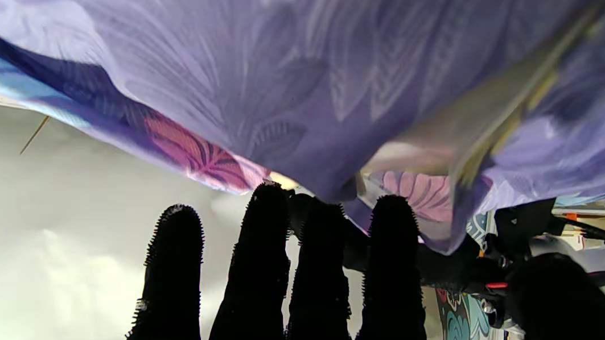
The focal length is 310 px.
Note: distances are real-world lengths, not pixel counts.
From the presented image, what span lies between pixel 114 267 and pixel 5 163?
252 millimetres

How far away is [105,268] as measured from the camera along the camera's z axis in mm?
581

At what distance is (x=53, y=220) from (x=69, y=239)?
0.042m

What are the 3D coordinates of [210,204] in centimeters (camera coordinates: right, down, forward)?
(-22.9, 8.8, 77.5)

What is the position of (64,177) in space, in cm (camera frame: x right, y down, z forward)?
(-42.7, 1.4, 55.2)

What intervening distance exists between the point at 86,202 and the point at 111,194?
0.044 metres

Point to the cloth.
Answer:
[308, 75]

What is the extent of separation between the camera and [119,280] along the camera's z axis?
1.969ft

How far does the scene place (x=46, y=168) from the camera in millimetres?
539

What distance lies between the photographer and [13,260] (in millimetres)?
495

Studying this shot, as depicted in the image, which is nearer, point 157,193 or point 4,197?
point 4,197

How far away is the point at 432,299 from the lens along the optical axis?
957mm

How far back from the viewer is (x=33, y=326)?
1.720ft

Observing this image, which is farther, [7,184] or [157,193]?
[157,193]

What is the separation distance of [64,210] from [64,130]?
5.78 inches

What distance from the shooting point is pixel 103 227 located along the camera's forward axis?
579 mm

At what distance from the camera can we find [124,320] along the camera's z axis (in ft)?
2.053
